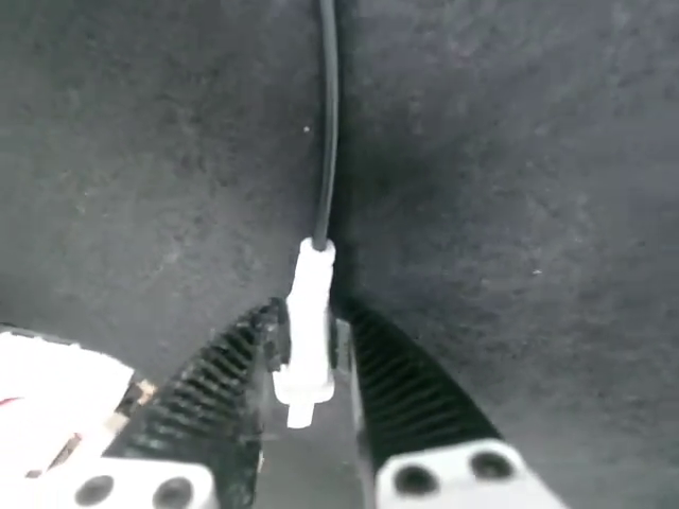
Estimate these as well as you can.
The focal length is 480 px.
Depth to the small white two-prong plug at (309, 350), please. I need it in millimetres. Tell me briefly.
It's roughly 118 mm from the lens.
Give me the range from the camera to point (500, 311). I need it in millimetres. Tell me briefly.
About 111 mm.
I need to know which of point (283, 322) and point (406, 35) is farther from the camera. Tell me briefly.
Point (283, 322) is more distant.
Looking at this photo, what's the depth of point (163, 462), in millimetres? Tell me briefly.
77 mm from the camera.
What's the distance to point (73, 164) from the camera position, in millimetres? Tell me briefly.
About 117 mm.
